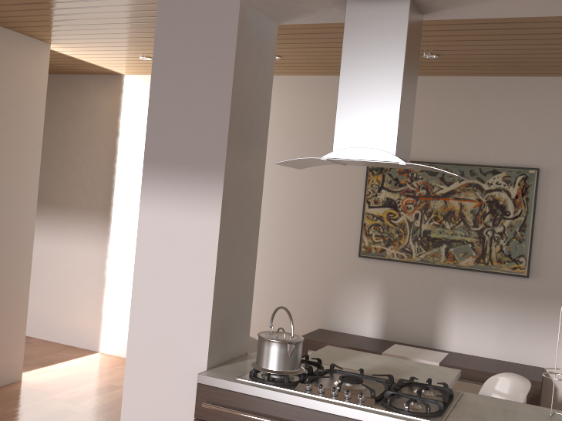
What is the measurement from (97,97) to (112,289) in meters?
1.89

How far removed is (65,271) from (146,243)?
4.15 m

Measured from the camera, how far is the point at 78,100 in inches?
265

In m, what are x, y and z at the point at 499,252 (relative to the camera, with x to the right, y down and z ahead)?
(1.61, 0.31, 5.18)

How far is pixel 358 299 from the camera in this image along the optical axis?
5.59 meters

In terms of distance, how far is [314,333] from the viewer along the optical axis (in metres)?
5.43

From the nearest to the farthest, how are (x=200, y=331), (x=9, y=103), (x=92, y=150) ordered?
(x=200, y=331), (x=9, y=103), (x=92, y=150)

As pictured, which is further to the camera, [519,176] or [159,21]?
[519,176]

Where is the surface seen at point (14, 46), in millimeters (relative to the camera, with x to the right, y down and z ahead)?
(-1988, -1222, 4985)

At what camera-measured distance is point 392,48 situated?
261 cm

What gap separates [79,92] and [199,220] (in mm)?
4416

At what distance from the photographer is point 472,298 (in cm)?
526

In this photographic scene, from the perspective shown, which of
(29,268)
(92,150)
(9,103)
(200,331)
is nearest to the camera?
(200,331)

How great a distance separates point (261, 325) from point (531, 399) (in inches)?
88.6

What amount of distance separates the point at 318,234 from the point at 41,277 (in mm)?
3018

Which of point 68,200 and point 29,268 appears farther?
point 68,200

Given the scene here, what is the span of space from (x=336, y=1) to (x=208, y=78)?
597 mm

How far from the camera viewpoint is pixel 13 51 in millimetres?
4983

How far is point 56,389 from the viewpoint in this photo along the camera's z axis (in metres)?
5.26

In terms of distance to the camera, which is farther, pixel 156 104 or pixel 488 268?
pixel 488 268

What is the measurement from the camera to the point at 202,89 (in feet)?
9.29

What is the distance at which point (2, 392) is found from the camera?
5038mm

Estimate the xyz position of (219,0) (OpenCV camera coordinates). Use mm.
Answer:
(-255, -868, 2811)
